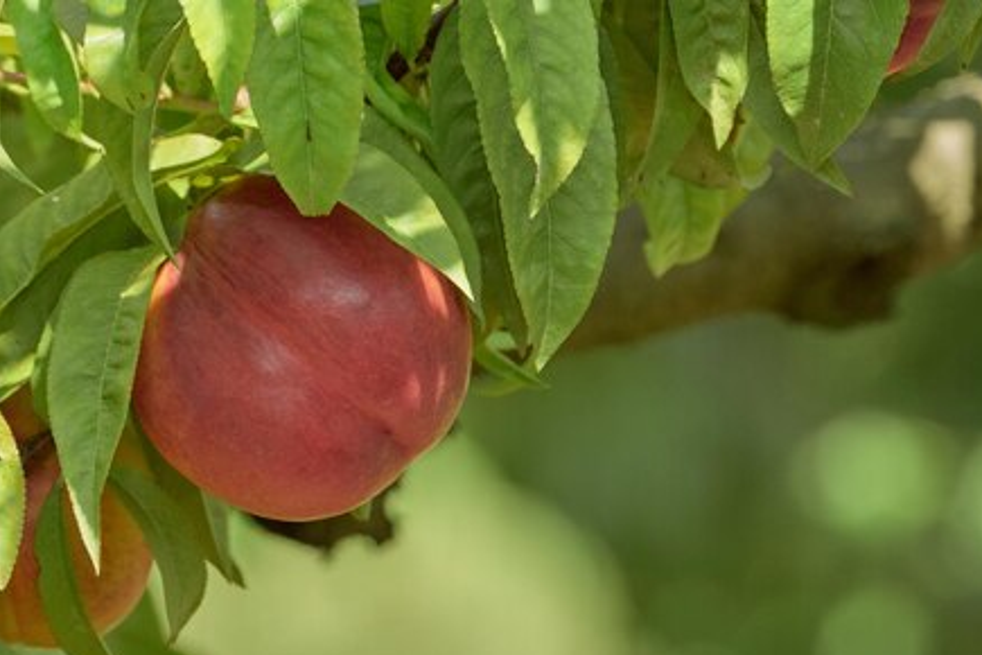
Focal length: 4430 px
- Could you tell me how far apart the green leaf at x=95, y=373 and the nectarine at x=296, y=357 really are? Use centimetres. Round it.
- ~5 centimetres
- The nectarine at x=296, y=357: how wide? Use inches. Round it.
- ~3 inches
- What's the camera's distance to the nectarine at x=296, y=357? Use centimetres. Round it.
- ~95 centimetres
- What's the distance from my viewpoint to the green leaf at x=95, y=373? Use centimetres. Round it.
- ~93 centimetres
